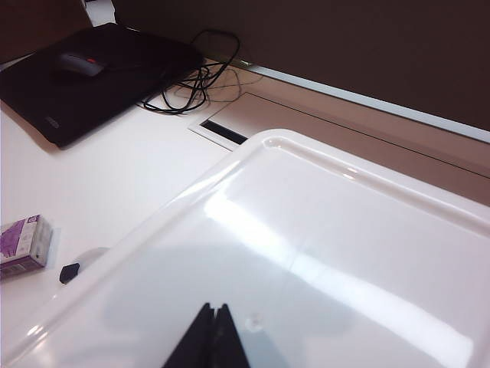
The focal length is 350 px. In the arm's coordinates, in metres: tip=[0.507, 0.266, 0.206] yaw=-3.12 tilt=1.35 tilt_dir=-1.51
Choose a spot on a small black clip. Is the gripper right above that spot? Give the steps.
Small black clip: at (70, 270)
Going straight down, the gripper lands: below the picture
Gap right in the picture ≈ -0.180 m
Gap up in the picture ≈ 0.126 m
Picture right, in the arm's axes = (cos(yaw), sin(yaw)) = (cos(-3.12), sin(-3.12)) = (-1.000, -0.022)
Picture up, in the arm's axes = (-sin(yaw), cos(yaw)) = (0.022, -1.000)
Move = gap right · picture right + gap up · picture up = -0.180 · (-1.000, -0.022) + 0.126 · (0.022, -1.000) = (0.183, -0.122) m
Target = tip + move = (0.507, 0.266) + (0.183, -0.122) = (0.690, 0.144) m
Length of the move = √(0.183² + (-0.122)²) = 0.220 m
Lined up (within 0.02 m)? 0.220 ≥ 0.02, so no
